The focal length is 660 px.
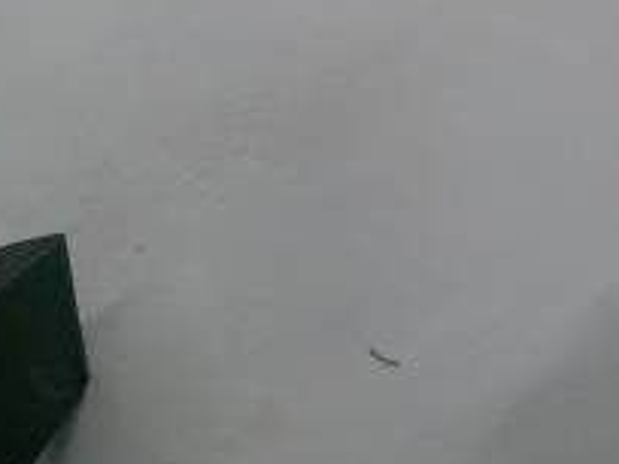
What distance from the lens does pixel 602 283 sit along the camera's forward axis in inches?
3.98

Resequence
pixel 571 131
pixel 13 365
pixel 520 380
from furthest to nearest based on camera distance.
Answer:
pixel 571 131 > pixel 520 380 > pixel 13 365

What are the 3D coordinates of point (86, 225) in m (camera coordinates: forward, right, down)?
(0.110, -0.036, -0.001)

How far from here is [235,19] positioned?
0.434 ft

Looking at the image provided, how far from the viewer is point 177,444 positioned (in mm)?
92

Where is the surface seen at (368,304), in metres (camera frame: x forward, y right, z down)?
(0.101, 0.009, 0.011)

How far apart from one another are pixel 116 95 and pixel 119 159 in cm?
1.4

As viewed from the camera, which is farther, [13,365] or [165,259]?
[165,259]

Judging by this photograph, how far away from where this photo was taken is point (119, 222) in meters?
0.110

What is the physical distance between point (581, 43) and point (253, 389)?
9.1 centimetres

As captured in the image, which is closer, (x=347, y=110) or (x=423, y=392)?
(x=423, y=392)

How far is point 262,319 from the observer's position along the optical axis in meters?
0.100

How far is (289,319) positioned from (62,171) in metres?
0.048

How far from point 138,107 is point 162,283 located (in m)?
0.036

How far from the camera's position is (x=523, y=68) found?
124mm

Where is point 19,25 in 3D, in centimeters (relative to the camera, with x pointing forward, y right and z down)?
(13.3, -5.5, -3.9)

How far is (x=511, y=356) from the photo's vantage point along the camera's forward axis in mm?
96

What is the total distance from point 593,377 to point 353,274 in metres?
0.039

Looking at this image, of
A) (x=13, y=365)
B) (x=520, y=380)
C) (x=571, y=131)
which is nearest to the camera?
(x=13, y=365)

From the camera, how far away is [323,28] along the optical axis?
0.428 feet

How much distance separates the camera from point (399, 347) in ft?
0.319

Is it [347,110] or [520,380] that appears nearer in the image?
[520,380]

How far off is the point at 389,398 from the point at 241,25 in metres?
0.078
